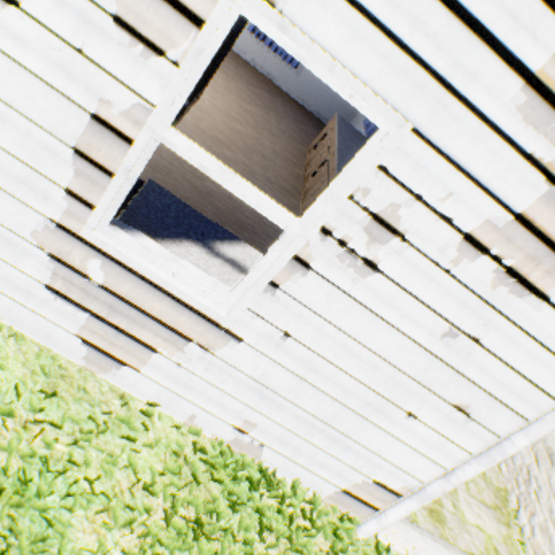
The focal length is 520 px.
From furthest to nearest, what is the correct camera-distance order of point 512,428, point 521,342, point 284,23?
1. point 512,428
2. point 521,342
3. point 284,23

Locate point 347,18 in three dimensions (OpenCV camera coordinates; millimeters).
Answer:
(302, -1120, 2255)

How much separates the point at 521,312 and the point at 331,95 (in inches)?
399

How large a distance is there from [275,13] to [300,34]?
0.14 metres

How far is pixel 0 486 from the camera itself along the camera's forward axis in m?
2.73

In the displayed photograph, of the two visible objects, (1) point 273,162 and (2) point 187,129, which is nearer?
(2) point 187,129

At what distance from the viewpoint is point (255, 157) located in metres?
8.19

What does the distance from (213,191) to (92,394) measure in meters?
3.59

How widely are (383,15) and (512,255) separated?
1.41 meters

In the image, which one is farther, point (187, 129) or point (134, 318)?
point (187, 129)

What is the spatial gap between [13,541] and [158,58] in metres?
2.51

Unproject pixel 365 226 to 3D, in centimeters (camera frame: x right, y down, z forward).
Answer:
(47, -27, 278)

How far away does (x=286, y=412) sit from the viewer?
3.61m

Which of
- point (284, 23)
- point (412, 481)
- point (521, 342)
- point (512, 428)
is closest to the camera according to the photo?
point (284, 23)

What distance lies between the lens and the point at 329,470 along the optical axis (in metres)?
3.91

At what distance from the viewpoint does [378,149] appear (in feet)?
8.33

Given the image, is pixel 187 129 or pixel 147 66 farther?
pixel 187 129

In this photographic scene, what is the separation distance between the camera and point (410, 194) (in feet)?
8.74

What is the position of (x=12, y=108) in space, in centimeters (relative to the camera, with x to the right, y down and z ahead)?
(-135, -86, 260)

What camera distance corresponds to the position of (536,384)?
3271 millimetres

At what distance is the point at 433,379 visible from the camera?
3327 mm

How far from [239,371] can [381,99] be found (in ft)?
6.33

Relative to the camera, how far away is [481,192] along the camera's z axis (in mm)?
2628
